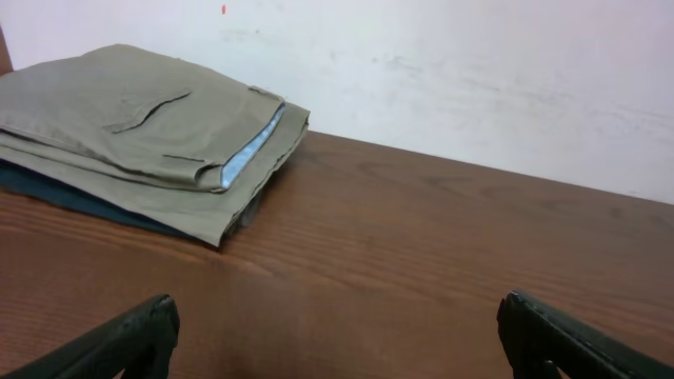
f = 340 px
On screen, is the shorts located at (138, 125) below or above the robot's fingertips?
Above.
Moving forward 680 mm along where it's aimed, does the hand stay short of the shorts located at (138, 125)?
No.
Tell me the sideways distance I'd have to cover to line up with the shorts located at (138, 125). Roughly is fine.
Left by 212 mm.
